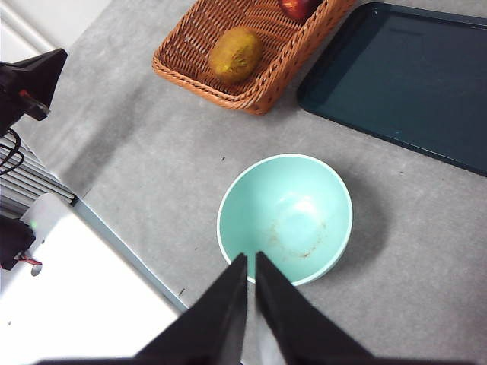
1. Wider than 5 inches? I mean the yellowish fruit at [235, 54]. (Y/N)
N
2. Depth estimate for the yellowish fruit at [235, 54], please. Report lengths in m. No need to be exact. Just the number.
0.41
